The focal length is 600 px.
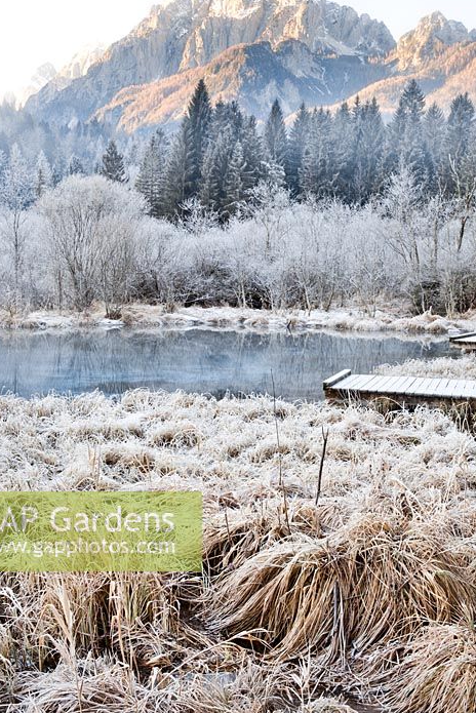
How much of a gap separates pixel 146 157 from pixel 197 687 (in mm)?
38639

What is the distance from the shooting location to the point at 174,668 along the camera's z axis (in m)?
2.34

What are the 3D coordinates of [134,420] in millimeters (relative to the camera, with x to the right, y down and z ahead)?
(-1076, 660, 6262)

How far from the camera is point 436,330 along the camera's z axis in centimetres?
1848

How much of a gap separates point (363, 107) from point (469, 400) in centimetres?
4634

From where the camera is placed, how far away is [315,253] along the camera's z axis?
2406 cm

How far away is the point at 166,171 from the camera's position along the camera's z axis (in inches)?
1462

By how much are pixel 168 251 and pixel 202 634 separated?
76.7 ft

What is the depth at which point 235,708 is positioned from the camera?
2.03 m

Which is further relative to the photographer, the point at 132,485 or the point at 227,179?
the point at 227,179

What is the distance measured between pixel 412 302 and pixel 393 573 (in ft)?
70.3

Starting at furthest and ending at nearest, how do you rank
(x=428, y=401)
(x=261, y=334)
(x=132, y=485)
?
(x=261, y=334) > (x=428, y=401) > (x=132, y=485)

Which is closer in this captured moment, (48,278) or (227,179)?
(48,278)

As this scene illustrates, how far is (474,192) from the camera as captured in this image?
26.1m

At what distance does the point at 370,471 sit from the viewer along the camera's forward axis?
14.6 feet

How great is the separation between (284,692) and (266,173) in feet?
125

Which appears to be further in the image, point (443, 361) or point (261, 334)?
point (261, 334)

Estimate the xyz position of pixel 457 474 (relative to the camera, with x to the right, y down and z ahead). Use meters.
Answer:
(1.57, 0.84, 4.35)

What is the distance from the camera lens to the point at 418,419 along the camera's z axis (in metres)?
6.21

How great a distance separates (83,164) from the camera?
52753 mm

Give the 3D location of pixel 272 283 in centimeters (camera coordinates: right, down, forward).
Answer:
(139, -295, 2414)

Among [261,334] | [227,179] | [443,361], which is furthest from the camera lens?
[227,179]

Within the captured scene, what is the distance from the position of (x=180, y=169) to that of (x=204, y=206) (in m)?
4.66
